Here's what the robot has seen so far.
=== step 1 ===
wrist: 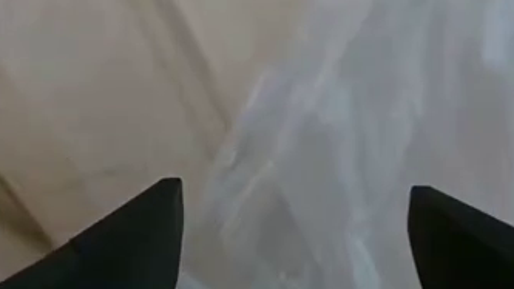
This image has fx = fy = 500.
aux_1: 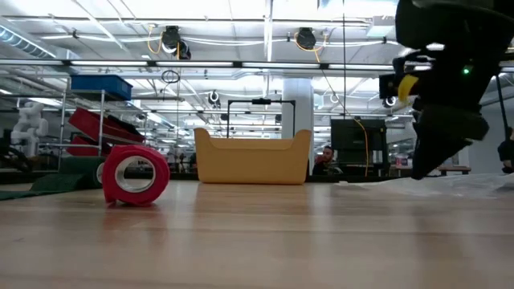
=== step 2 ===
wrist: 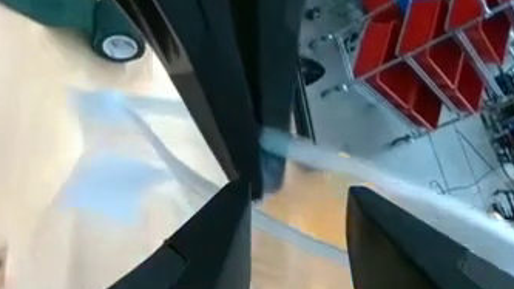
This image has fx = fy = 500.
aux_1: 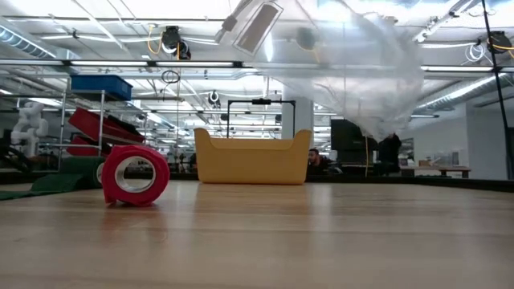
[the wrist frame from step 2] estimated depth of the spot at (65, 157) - 37.9 centimetres
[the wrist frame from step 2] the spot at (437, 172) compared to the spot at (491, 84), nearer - the spot at (491, 84)
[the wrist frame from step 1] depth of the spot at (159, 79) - 13.2 centimetres
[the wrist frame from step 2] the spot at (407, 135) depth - 425.9 centimetres
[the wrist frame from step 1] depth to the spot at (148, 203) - 9.0 centimetres
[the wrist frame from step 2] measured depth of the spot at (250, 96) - 11.5 centimetres
